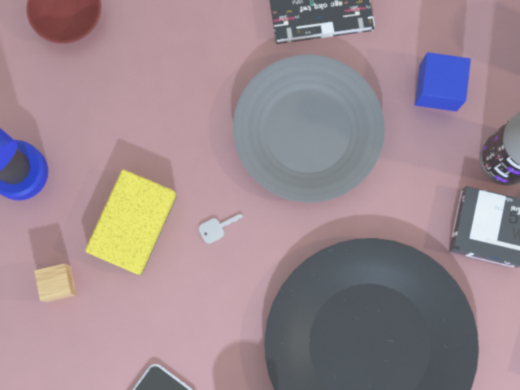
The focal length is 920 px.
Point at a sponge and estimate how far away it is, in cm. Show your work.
Position in the image: (131, 222)
Edges: (113, 263), (149, 180)
Size in pixels = sqrt((149 - 113)**2 + (263 - 180)**2) = 90 px
Actual size ~ 10.8 cm
Distance from the camera = focal length * actual size / size in pixels = 920 * 10.8 / 90 = 110.4 cm
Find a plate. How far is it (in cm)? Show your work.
Position in the image: (309, 128)
Edges: (255, 75), (362, 181)
Size in pixels = sqrt((362 - 255)**2 + (181 - 75)**2) = 151 px
Actual size ~ 18.5 cm
Distance from the camera = focal length * actual size / size in pixels = 920 * 18.5 / 151 = 112.7 cm
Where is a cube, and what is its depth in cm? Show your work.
Position in the image: (55, 283)
Edges: (38, 286), (73, 279)
Size in pixels = sqrt((73 - 38)**2 + (286 - 279)**2) = 36 px
Actual size ~ 4.2 cm
Distance from the camera = focal length * actual size / size in pixels = 920 * 4.2 / 36 = 107.3 cm
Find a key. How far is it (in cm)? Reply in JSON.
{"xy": [215, 229], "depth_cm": 112.4}
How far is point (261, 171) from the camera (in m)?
1.122
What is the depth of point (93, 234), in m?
1.098
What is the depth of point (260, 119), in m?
1.142
